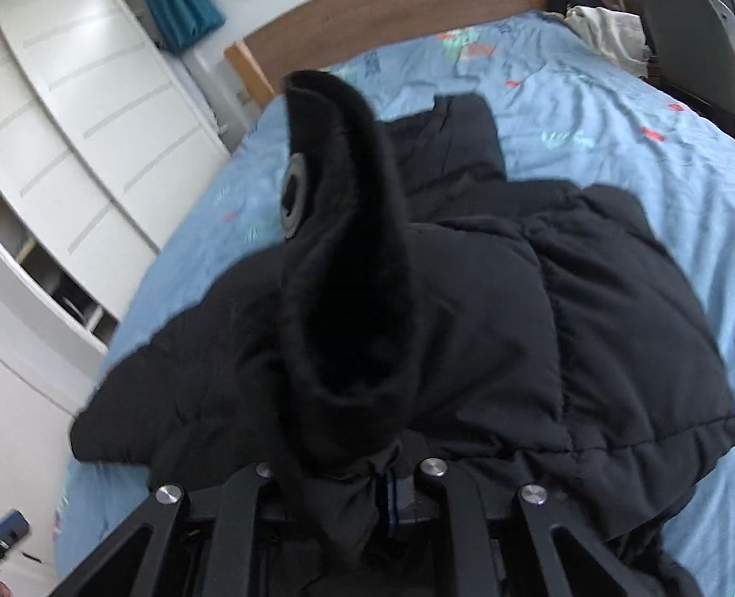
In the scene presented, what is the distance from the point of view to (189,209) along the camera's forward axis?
1.296 meters

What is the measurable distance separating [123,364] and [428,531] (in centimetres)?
51.5

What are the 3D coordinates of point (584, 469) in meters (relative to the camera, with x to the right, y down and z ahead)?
(0.096, 0.072, 0.108)

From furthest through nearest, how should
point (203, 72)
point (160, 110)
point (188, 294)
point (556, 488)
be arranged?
point (203, 72)
point (160, 110)
point (188, 294)
point (556, 488)

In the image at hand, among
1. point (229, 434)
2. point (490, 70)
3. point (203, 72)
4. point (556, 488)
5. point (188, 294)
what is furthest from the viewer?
point (203, 72)

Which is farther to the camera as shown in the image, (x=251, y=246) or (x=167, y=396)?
(x=251, y=246)

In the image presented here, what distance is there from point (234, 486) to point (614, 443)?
5.86 inches

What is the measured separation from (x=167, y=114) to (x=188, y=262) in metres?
1.104

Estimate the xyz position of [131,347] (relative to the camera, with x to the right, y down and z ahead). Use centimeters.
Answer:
(-45.3, 8.9, 51.8)

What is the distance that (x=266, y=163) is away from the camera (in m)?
0.880

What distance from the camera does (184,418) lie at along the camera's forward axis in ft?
0.910

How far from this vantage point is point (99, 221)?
35.47 inches

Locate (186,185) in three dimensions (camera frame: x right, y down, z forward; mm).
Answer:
(-808, -523, 1291)

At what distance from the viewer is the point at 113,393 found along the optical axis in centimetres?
36.3

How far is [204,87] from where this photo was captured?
1.438 metres

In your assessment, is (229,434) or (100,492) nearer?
(229,434)

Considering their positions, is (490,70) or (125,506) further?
(490,70)

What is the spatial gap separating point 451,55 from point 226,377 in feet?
3.639

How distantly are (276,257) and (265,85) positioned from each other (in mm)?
1509

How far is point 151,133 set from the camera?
109.8cm

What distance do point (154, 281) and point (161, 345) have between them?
15.85 inches

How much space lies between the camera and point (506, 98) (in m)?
0.542

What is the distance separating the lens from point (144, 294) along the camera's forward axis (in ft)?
2.196
